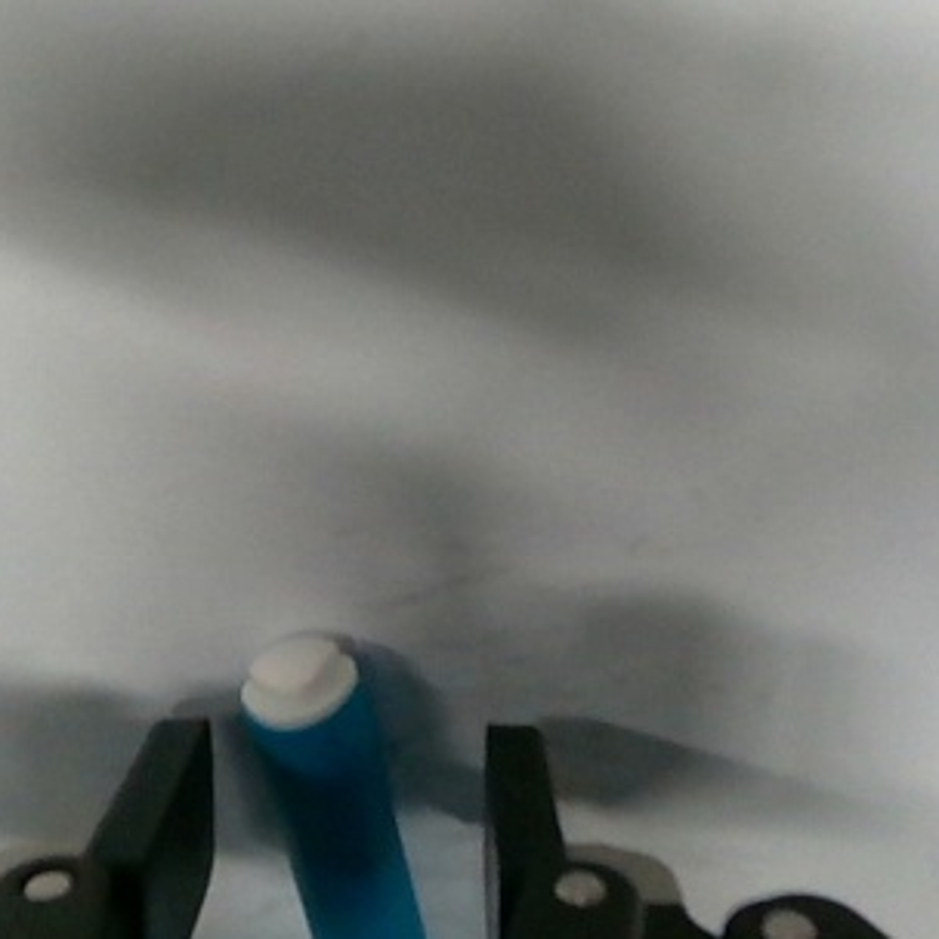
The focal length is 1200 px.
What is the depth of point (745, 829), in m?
0.17
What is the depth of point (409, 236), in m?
0.14
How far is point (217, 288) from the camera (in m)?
0.15
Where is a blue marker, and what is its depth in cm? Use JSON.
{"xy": [350, 866], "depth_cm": 15.5}
